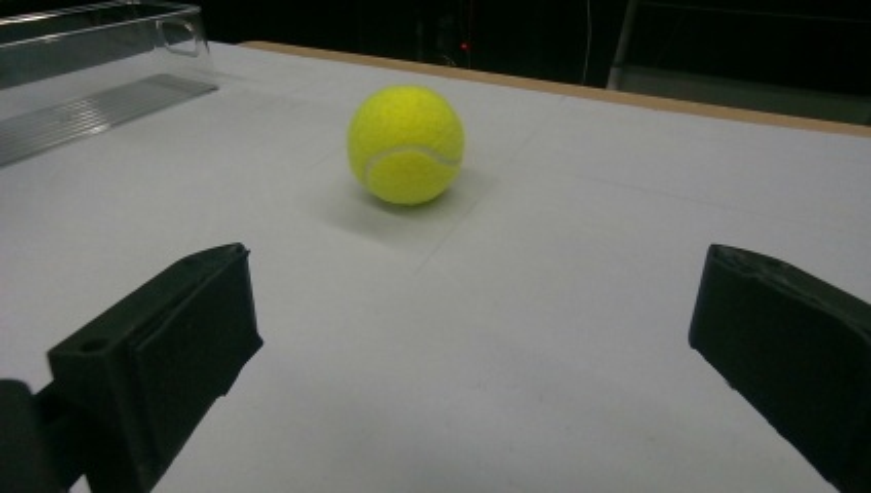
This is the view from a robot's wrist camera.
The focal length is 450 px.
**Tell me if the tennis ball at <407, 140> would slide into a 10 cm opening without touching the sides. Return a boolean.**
True

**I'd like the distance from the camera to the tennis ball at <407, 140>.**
Relative to the camera, the tennis ball at <407, 140> sits at a depth of 0.224 m.

